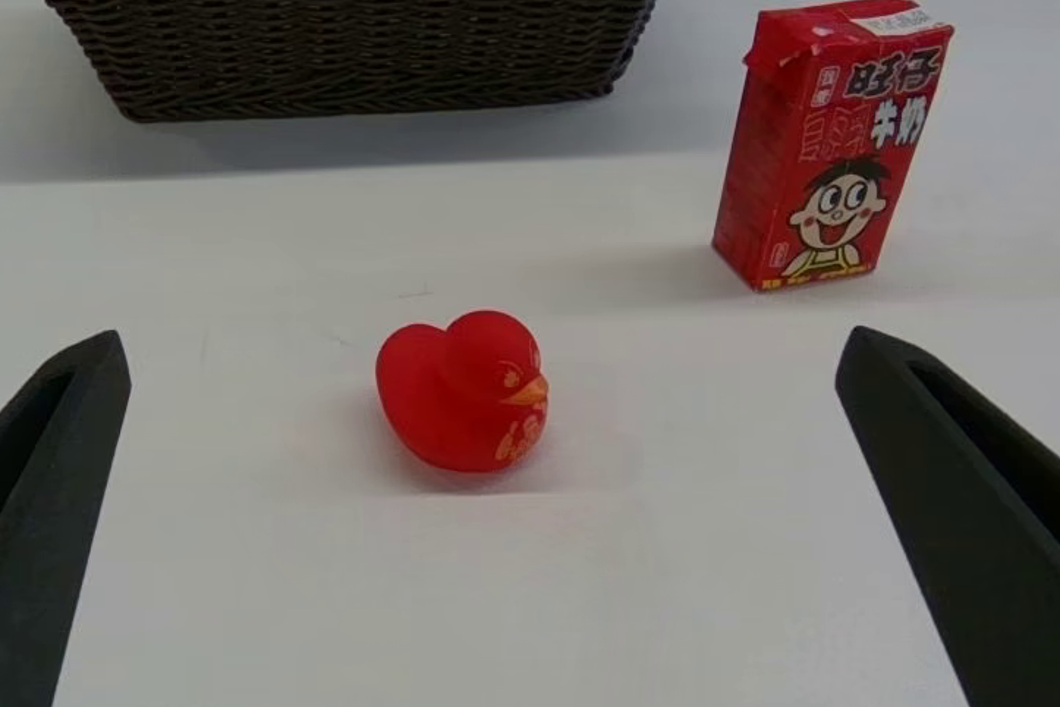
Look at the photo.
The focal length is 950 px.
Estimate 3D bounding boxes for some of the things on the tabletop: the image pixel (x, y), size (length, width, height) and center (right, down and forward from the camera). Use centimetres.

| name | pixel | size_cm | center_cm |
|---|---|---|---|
| red rubber duck | [471, 395] | [4.9, 3.2, 3.7] | [-2.0, 1.4, 25.3] |

